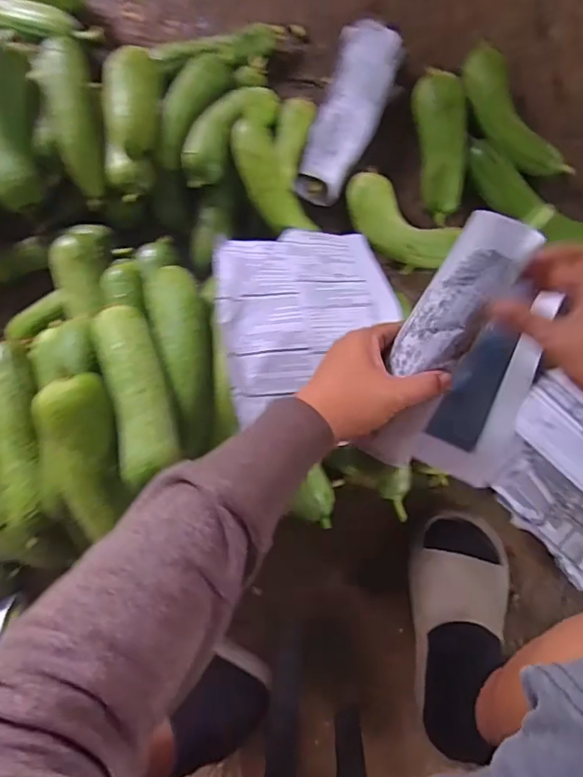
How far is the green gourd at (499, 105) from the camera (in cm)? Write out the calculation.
Edge pixels: (469, 53), (546, 176)
Real span ≈ 17.9 cm
Span in pixels = √((546 − 469)² + (176 − 53)²) = 145 px
Focal length ≈ 490 px
Distance = focal length × real span ÷ span in pixels = 490 × 17.9 ÷ 145 = 60.5 cm
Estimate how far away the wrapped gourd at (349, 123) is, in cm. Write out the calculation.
Edge pixels: (379, 21), (319, 205)
Real span ≈ 24.2 cm
Span in pixels = √((379 − 319)² + (205 − 21)²) = 194 px
Distance = focal length × real span ÷ span in pixels = 490 × 24.2 ÷ 194 = 61.1 cm
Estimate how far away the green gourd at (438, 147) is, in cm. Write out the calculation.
Edge pixels: (428, 69), (444, 224)
Real span ≈ 19.1 cm
Span in pixels = √((444 − 428)² + (224 − 69)²) = 156 px
Distance = focal length × real span ÷ span in pixels = 490 × 19.1 ÷ 156 = 60.0 cm
